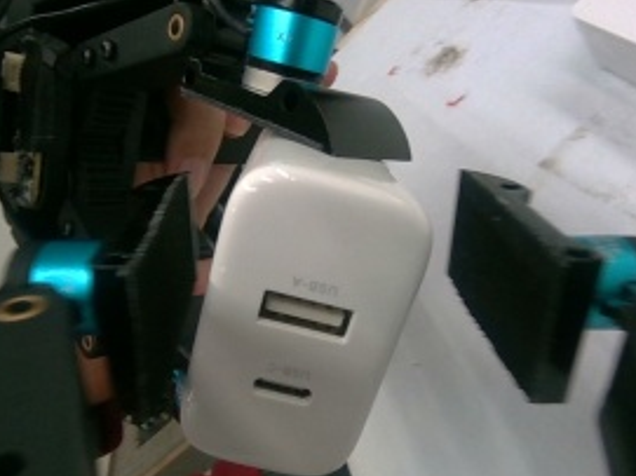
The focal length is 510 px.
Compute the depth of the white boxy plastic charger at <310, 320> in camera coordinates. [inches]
3.6 inches
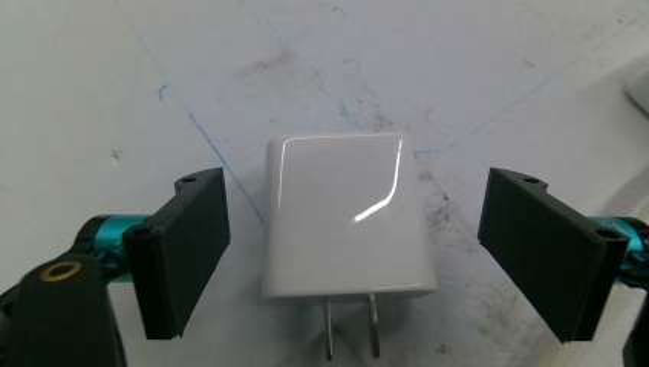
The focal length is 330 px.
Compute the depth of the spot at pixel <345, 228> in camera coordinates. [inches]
3.6 inches
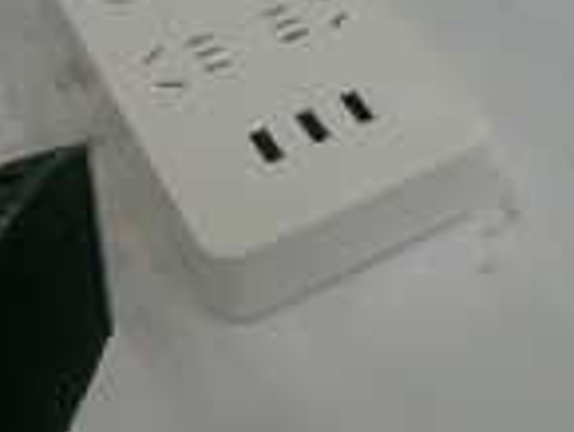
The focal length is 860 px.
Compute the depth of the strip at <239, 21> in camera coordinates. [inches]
10.1 inches
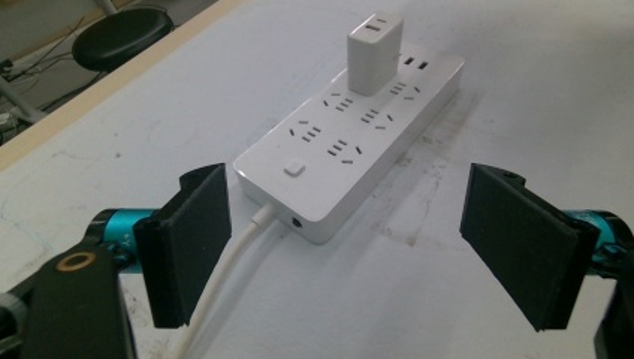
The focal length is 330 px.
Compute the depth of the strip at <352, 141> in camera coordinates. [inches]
9.5 inches
